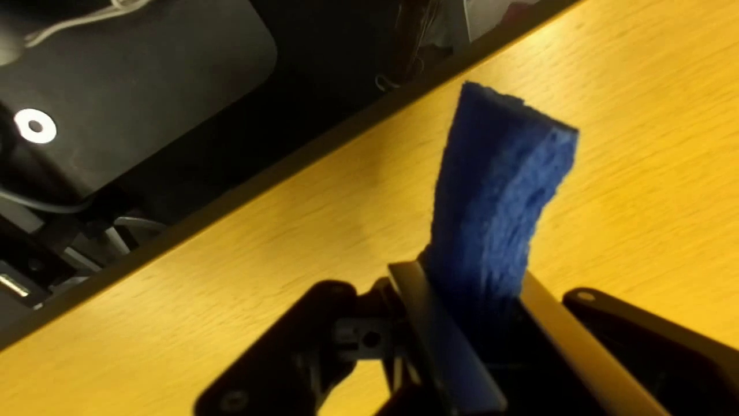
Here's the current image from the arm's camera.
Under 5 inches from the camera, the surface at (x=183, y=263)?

no

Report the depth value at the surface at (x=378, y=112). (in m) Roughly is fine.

Roughly 0.20 meters.

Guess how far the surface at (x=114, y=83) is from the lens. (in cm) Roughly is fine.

24 centimeters.

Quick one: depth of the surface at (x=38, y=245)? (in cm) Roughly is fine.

The camera is 25 centimeters from the surface at (x=38, y=245).

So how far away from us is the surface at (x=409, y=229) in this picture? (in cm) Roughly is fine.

23 centimeters from the camera.

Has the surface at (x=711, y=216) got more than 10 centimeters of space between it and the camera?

yes

